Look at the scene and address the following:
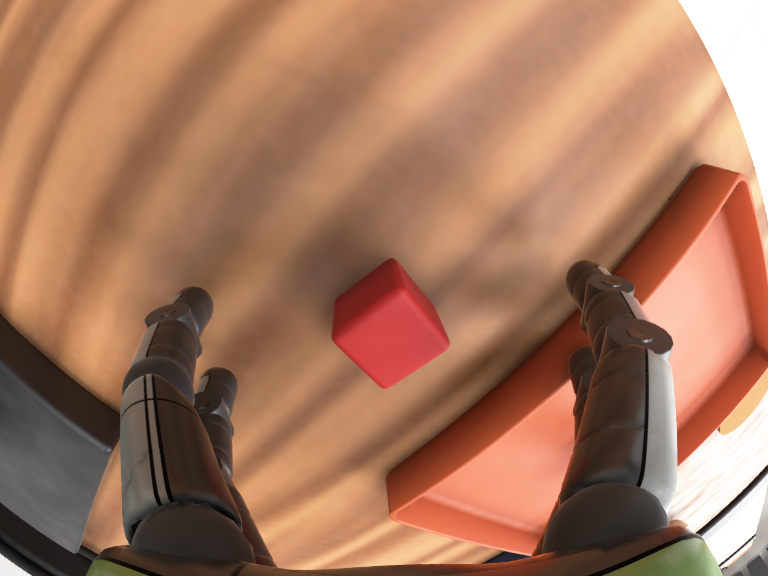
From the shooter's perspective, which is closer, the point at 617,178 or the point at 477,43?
the point at 477,43

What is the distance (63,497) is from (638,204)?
1.351ft

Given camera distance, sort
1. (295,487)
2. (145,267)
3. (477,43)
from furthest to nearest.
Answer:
(295,487) > (145,267) > (477,43)

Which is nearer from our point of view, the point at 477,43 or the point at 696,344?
the point at 477,43

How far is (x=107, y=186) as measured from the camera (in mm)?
122

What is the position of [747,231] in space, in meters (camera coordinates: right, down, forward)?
(0.204, -0.032, 0.133)

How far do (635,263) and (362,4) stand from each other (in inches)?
6.30

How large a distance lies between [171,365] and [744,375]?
370mm

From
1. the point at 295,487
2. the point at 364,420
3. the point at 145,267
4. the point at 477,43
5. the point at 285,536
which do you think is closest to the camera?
the point at 477,43

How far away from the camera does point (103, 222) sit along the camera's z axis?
5.02 inches

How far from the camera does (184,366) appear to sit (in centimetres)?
8.4

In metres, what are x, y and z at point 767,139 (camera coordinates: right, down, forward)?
(1.636, -0.634, 0.857)

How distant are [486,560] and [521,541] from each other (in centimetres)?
8.1

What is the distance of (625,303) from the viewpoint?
8.6 centimetres

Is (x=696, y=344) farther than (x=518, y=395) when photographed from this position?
Yes

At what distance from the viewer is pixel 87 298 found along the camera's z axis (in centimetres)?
14.1

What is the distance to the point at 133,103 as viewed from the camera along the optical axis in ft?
0.36

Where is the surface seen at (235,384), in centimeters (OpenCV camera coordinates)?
(-6.1, 4.0, 14.0)

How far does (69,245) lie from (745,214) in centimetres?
34.3

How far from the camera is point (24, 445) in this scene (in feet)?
0.47

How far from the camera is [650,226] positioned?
14.8cm

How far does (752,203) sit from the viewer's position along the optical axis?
116 millimetres

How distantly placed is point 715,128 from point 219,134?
0.24 m
